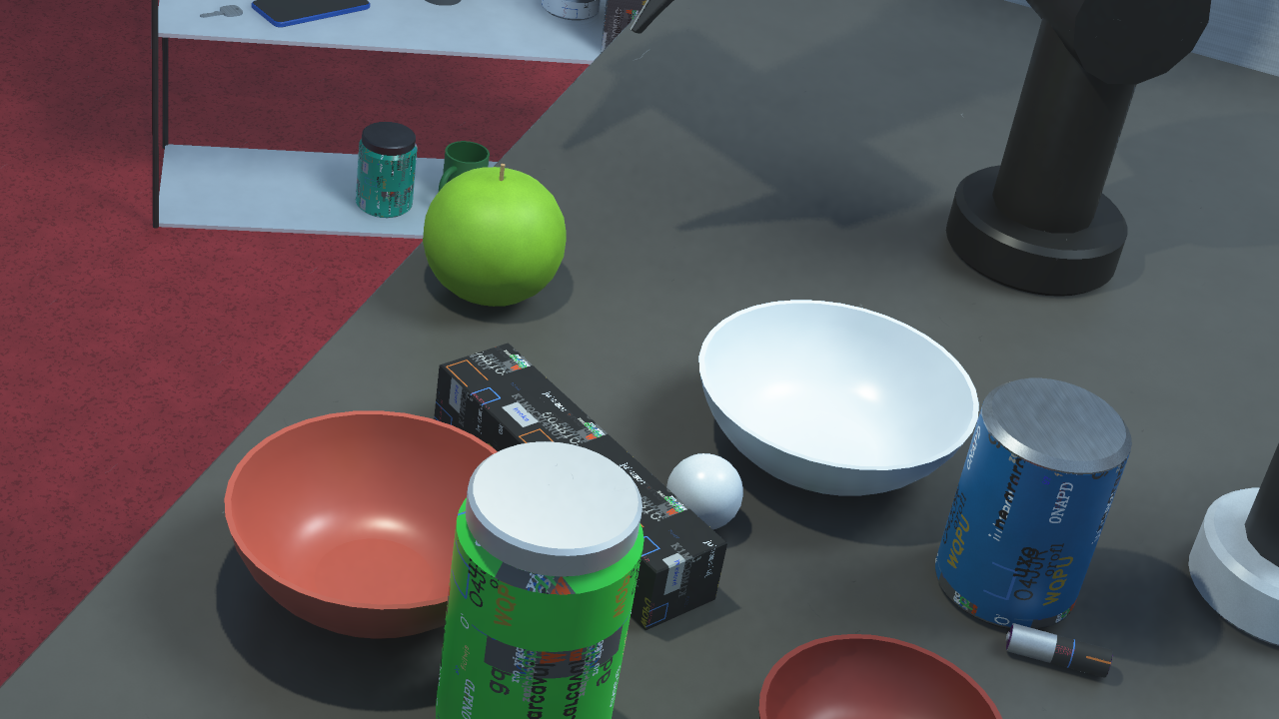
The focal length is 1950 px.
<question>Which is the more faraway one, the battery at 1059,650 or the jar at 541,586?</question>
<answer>the battery</answer>
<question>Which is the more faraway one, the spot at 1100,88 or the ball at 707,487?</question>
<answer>the spot at 1100,88</answer>
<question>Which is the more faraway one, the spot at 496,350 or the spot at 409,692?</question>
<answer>the spot at 496,350</answer>
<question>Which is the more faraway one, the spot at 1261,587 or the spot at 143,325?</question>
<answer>the spot at 143,325</answer>
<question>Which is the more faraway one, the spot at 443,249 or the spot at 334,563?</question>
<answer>the spot at 443,249</answer>
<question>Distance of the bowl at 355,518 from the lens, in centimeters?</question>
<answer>97.1 centimetres</answer>
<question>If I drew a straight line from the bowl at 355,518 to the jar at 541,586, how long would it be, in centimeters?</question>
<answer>21.3 centimetres</answer>
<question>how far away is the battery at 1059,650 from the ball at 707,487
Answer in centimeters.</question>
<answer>19.1 centimetres</answer>
